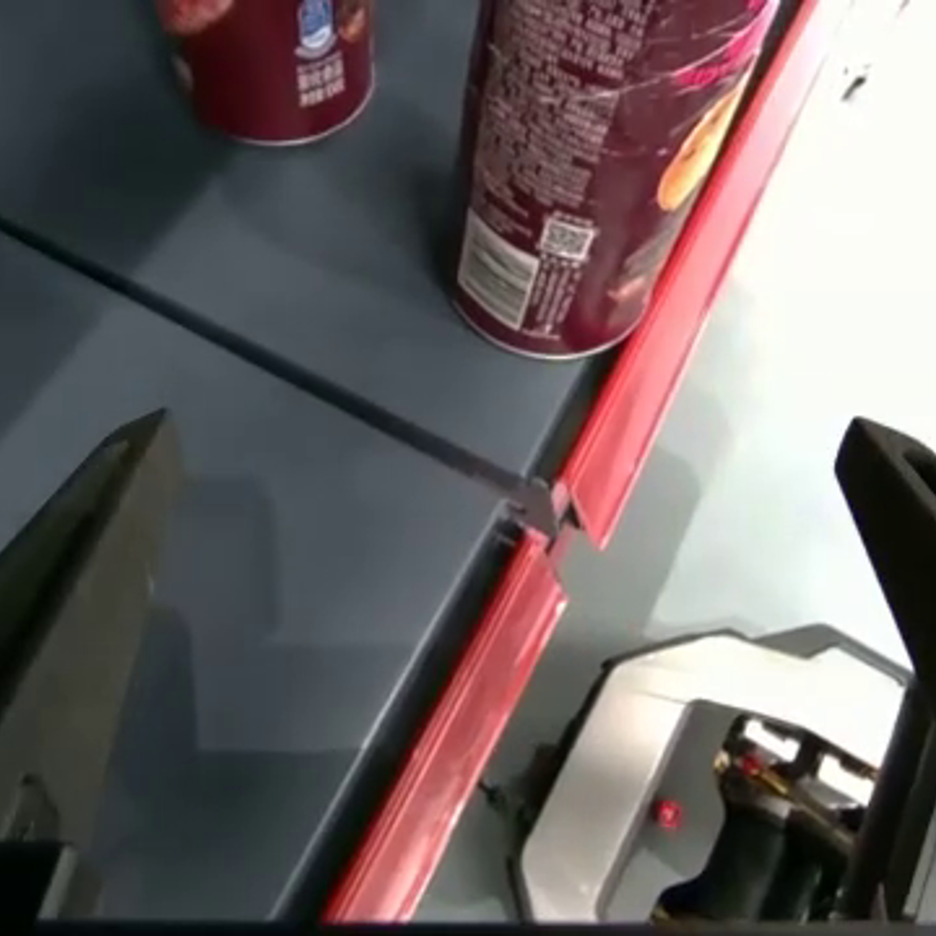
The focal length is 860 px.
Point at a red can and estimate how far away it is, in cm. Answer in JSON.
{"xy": [604, 76], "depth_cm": 17.2}
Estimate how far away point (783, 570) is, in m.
1.139
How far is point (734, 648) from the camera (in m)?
0.994
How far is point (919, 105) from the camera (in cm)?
153.0
